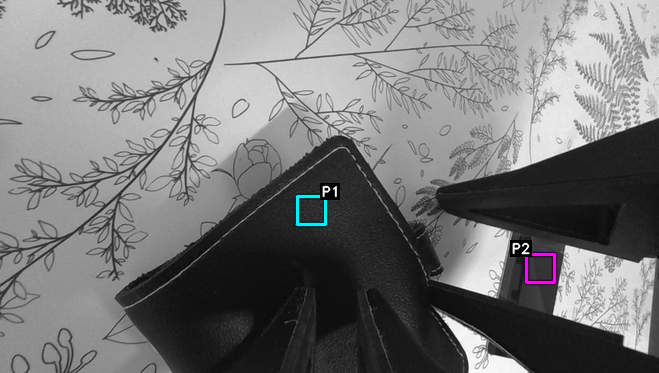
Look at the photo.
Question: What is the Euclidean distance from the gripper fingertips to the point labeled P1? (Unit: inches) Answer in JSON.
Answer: {"result_in": 1.1}

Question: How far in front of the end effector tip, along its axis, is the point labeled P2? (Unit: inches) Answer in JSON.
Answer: {"result_in": 3.1}

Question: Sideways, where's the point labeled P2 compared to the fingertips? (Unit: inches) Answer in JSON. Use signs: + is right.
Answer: {"right_in": 4.5}

